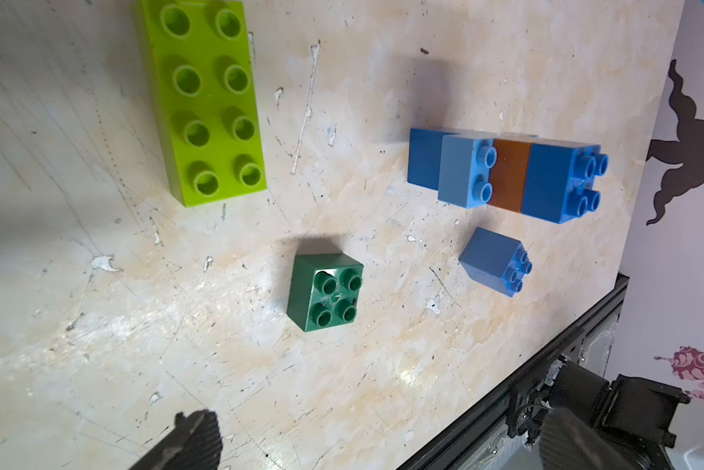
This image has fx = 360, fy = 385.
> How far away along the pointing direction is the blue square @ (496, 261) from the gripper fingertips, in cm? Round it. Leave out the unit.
17
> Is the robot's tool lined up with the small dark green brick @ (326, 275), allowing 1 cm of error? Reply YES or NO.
NO
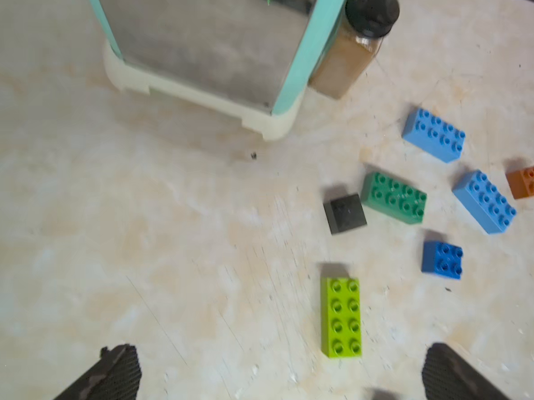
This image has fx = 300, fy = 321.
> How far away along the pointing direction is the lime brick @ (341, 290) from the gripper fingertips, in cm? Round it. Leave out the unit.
15
